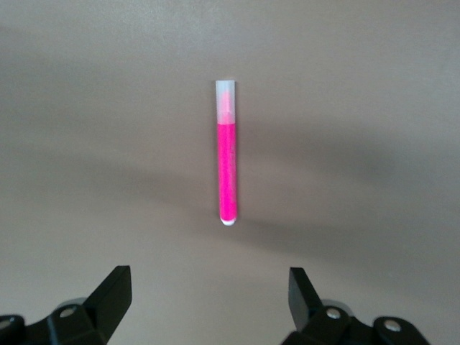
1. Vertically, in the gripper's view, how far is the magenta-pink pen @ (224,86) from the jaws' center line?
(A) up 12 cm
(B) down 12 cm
(A)
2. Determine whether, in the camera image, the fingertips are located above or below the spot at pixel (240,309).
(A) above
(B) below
(A)
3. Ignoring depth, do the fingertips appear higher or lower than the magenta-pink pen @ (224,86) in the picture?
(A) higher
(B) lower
(B)
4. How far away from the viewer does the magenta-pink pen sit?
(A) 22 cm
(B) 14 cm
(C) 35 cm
(A)
